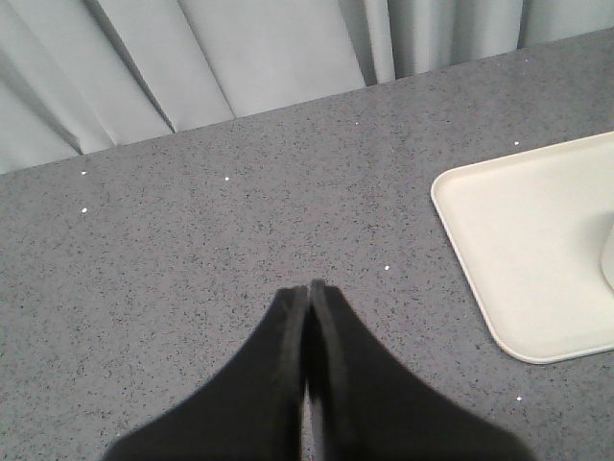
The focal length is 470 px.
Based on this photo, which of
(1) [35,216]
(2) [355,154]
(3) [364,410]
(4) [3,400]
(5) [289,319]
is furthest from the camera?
(1) [35,216]

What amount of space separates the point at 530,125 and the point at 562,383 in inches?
11.80

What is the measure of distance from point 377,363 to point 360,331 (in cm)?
1.2

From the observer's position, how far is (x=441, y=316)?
415 mm

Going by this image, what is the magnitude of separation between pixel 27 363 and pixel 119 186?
0.780ft

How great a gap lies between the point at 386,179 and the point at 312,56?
0.202 m

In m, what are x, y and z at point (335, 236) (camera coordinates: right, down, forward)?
(0.029, 0.029, 0.497)

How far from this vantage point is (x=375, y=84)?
656 mm

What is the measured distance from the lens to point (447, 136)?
560mm

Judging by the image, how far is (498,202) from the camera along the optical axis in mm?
481

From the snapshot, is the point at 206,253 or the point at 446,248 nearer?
the point at 446,248

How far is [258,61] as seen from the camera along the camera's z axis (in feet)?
2.019

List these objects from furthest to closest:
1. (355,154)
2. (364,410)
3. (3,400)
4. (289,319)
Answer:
(355,154), (3,400), (289,319), (364,410)

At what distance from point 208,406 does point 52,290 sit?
0.537m

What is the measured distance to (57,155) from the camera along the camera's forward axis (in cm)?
67.8

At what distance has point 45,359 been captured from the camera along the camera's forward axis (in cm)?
46.8

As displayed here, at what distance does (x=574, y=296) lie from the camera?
1.318 feet

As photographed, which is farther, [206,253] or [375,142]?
[375,142]

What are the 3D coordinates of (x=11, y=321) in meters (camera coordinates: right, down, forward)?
(-0.316, 0.120, 0.507)

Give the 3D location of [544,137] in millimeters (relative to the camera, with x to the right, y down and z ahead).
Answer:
(263, -79, 527)

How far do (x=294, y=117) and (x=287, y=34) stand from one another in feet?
0.355

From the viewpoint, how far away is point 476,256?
1.462ft
